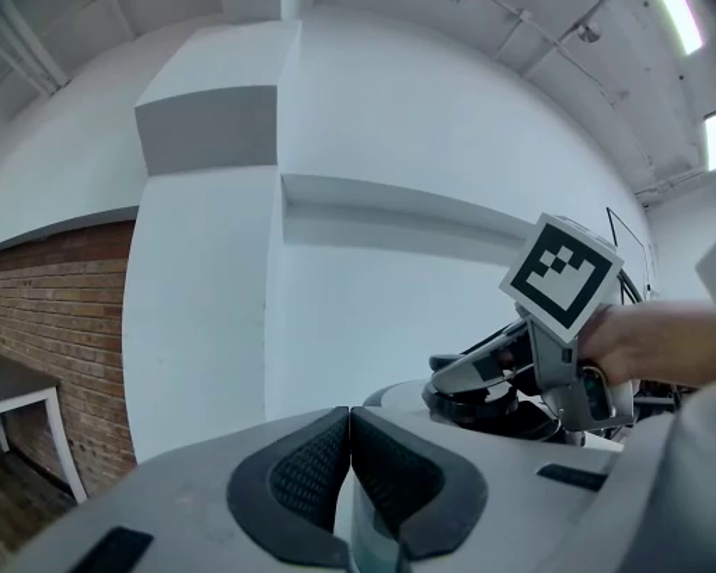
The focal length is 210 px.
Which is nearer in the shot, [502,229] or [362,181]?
[362,181]

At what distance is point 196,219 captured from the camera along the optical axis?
0.427m

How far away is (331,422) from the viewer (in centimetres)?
8.5

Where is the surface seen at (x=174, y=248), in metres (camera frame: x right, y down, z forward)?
(-0.437, -0.100, 0.405)

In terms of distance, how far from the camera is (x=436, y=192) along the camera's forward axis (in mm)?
621

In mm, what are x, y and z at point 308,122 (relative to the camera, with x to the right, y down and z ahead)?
(-141, -508, 559)

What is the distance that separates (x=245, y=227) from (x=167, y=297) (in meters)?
0.251

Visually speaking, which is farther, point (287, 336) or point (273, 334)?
point (287, 336)

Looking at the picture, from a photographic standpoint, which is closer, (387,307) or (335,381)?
(335,381)

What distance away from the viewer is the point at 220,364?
1.282ft

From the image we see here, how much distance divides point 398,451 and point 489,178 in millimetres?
922

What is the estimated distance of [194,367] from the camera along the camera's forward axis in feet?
1.231

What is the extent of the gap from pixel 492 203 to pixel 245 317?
33.45 inches

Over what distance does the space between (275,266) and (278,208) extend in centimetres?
15.9

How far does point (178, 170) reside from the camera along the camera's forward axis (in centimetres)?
42.8

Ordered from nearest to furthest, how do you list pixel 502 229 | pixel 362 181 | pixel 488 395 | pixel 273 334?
pixel 488 395 → pixel 273 334 → pixel 362 181 → pixel 502 229

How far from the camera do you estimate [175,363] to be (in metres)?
0.366

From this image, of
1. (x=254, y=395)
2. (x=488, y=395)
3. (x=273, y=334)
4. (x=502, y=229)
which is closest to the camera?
(x=488, y=395)

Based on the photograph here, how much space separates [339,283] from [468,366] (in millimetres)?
536

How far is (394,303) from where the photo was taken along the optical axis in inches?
27.89

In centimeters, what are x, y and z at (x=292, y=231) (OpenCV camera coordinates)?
(-21.2, -18.1, 66.4)

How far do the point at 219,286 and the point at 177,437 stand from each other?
39.5 cm

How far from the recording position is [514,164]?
76.2cm
